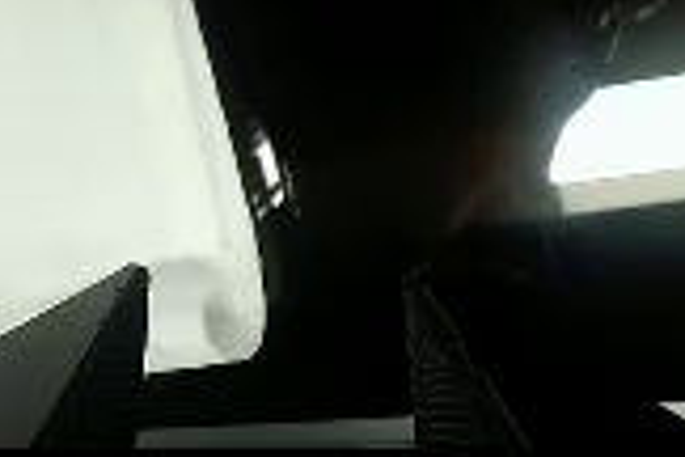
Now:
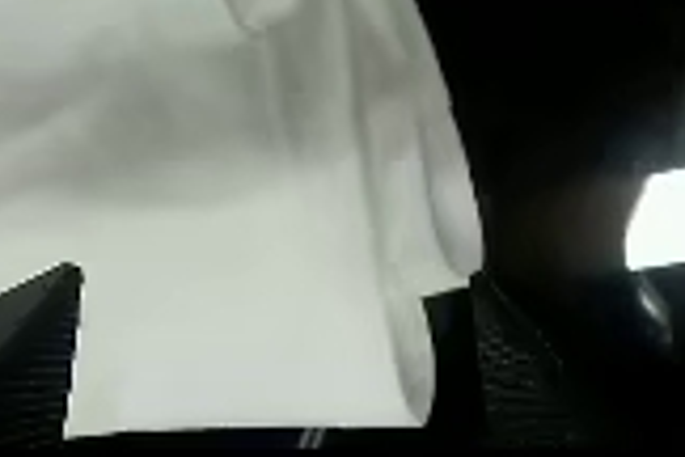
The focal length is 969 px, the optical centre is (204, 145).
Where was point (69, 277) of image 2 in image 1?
on the gripper
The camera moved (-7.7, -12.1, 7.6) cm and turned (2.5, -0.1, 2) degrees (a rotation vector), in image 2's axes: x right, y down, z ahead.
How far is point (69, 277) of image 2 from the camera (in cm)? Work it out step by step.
Match in image 1: it moves with the camera, so can't triangulate
Depth by eye ~ 16.2 cm
